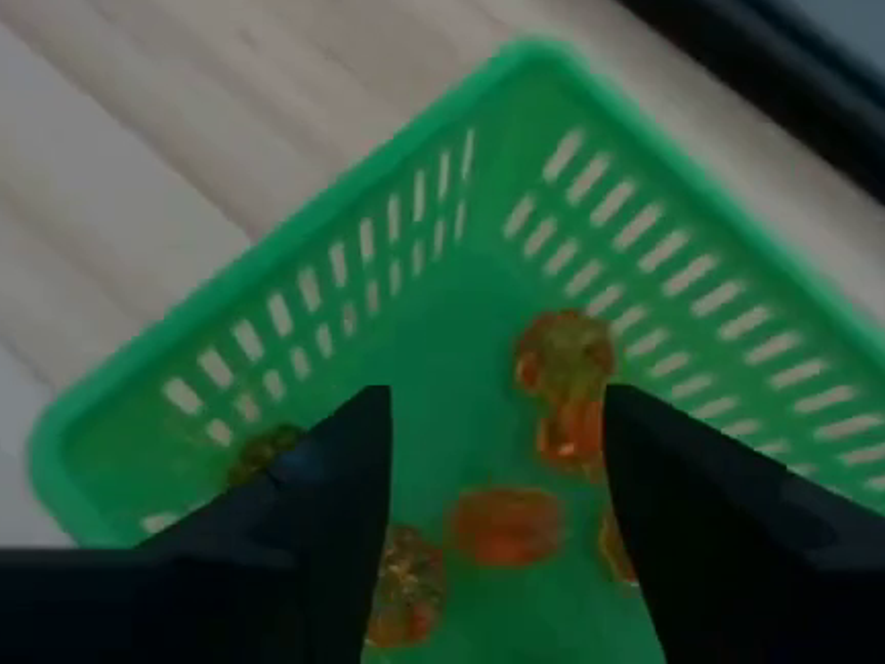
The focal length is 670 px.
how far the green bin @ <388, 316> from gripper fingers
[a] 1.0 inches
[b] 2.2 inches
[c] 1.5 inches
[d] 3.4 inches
b
